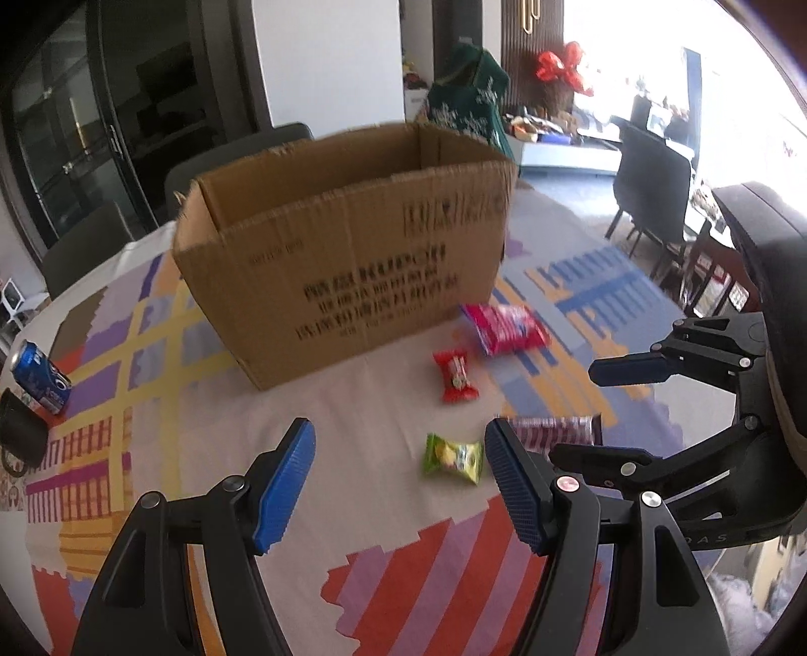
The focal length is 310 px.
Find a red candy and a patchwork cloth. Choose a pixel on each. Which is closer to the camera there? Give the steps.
Red candy: pixel (452, 361), depth ≈ 24.0 cm
Patchwork cloth: pixel (391, 559), depth ≈ 16.6 cm
Compare the depths: 16.6 < 24.0
Answer: patchwork cloth
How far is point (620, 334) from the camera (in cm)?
26.8
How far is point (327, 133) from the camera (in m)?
1.12
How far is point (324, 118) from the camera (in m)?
1.05
